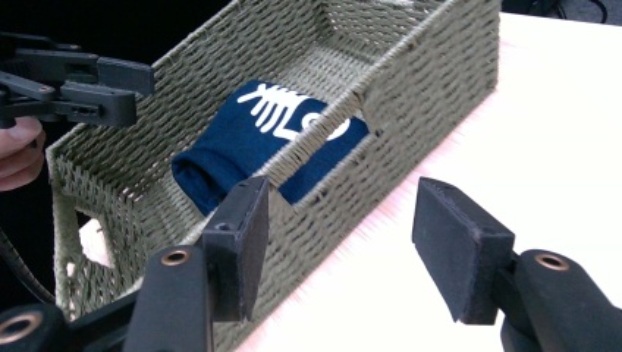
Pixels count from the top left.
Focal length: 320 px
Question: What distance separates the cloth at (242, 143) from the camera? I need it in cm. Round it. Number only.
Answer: 33

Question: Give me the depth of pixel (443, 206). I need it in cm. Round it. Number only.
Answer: 8

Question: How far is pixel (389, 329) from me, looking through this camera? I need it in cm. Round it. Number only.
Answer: 23

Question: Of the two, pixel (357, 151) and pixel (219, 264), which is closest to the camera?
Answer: pixel (219, 264)

